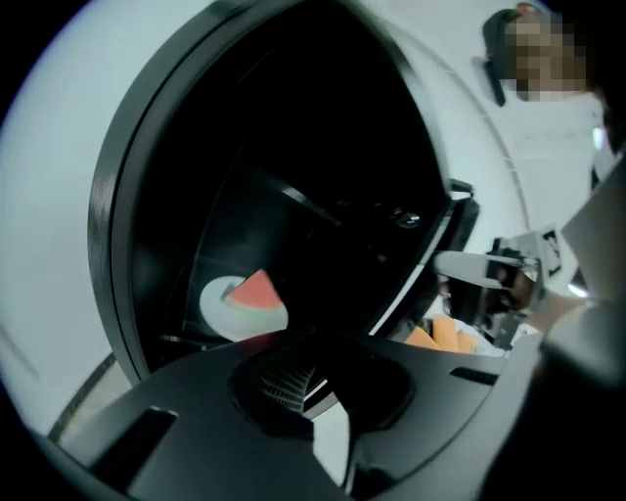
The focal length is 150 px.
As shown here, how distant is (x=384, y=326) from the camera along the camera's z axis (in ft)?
0.85

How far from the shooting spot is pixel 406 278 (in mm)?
245

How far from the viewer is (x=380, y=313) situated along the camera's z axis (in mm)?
262

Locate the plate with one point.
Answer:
[235,316]

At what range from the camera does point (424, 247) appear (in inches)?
9.01

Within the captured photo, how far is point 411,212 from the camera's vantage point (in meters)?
0.24

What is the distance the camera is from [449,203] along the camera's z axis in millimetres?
201

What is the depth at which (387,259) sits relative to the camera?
0.890 feet
